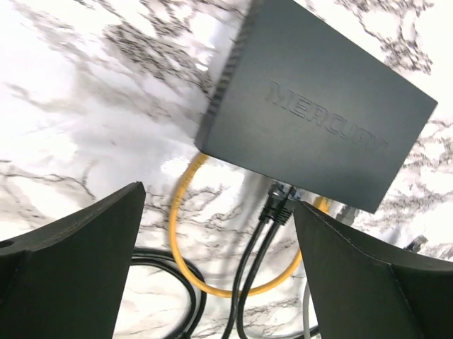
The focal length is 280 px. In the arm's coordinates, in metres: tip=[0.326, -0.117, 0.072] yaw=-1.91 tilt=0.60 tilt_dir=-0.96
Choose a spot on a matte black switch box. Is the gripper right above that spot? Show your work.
Matte black switch box: pixel (308, 112)
Where the gripper would land: (190, 171)
Error right in the image ≈ 0.072 m
Error up in the image ≈ 0.042 m
Image right, in the arm's axes = (cos(yaw), sin(yaw)) = (cos(-1.91), sin(-1.91)) = (-0.333, -0.943)
Image up, in the arm's axes = (-sin(yaw), cos(yaw)) = (0.943, -0.333)
Move = error right * image right + error up * image up = 0.072 * (-0.333, -0.943) + 0.042 * (0.943, -0.333) = (0.016, -0.082) m
Goal = tip + move = (0.326, -0.117) + (0.016, -0.082) = (0.342, -0.199) m
Length of the move = sqrt(0.016^2 + (-0.082)^2) = 0.084 m
Lined up (within 0.02 m)? 0.084 >= 0.02, so no
